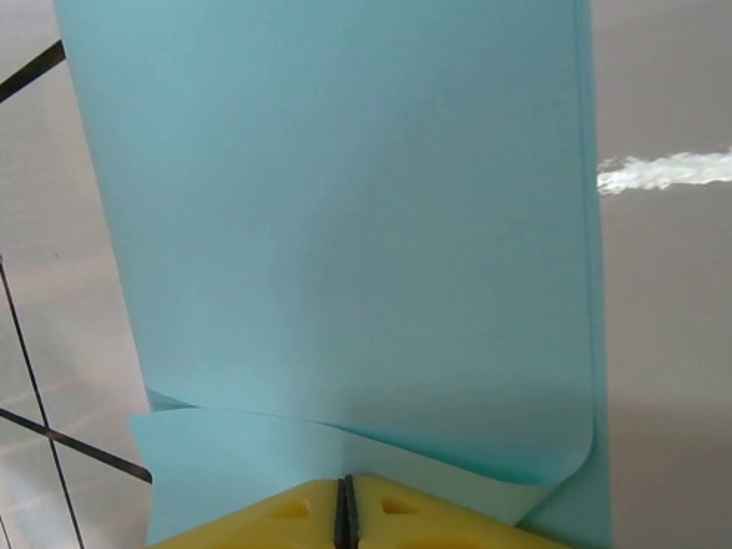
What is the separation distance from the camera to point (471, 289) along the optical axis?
7.1cm

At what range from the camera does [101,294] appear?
0.135m

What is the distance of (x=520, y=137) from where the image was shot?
6.3 centimetres

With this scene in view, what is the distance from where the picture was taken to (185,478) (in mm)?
126

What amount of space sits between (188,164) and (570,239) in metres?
0.067

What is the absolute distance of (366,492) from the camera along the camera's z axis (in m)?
0.081

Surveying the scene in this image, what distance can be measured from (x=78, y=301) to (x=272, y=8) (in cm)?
9.8

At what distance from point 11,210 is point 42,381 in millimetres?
54

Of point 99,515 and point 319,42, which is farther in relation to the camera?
point 99,515

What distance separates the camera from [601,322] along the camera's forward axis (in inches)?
2.43

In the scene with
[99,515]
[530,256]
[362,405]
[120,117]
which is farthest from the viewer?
[99,515]

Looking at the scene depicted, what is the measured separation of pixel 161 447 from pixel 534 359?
0.095 m

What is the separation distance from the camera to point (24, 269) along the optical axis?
0.163m

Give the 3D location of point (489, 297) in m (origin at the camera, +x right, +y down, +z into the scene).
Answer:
(0.014, 0.003, 0.070)

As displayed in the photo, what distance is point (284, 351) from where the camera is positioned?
0.096 meters

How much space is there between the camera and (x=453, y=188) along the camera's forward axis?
0.069 metres

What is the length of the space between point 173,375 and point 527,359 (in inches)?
3.19

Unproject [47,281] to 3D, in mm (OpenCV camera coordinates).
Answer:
(-86, 2, 153)

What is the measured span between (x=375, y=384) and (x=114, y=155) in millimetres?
73

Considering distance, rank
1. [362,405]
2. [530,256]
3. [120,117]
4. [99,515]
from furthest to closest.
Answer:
[99,515] → [120,117] → [362,405] → [530,256]

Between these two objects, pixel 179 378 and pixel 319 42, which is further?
pixel 179 378

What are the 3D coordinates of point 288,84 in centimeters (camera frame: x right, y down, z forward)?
(-1.1, -2.6, 8.2)
